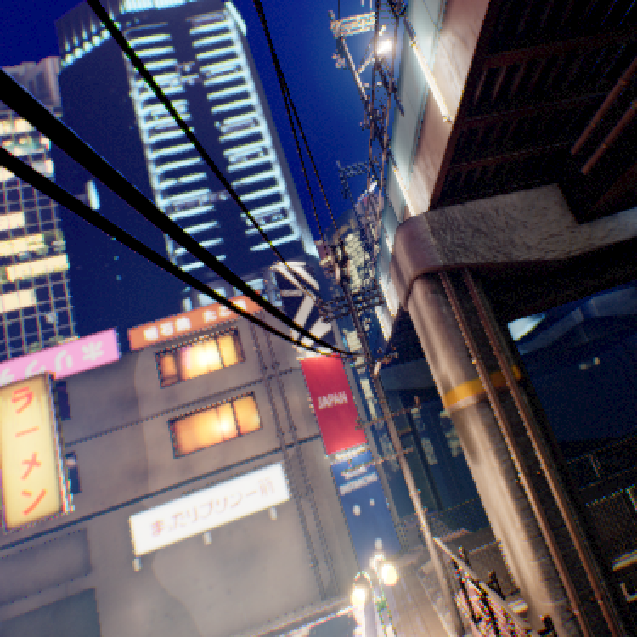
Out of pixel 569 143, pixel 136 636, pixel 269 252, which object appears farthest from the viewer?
pixel 269 252

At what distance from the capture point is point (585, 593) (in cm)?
1164

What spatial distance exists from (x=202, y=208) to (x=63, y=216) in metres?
14.1

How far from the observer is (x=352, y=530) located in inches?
929

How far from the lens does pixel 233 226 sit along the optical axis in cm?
5688

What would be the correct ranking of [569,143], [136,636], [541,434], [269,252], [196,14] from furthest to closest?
[196,14]
[269,252]
[136,636]
[541,434]
[569,143]

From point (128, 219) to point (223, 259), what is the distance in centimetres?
1098

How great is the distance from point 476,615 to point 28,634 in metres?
24.7

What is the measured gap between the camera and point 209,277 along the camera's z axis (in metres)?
55.7

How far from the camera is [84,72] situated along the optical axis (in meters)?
62.5

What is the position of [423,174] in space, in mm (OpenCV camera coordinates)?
(2533, -3513, 12513)

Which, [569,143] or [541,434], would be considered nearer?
[569,143]

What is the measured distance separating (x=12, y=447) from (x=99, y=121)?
55.4m

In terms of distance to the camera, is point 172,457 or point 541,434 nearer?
point 541,434

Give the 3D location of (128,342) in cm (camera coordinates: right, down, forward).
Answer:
(-1780, 174, 5472)

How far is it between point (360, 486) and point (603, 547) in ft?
40.3

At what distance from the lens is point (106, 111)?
6110 centimetres

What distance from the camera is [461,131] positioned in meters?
10.7

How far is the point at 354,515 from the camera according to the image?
942 inches

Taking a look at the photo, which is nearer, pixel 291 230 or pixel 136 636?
pixel 136 636

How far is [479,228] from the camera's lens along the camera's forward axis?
1296 cm

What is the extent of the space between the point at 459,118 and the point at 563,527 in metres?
8.96

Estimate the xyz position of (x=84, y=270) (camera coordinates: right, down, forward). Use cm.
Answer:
(-2304, -524, 5674)
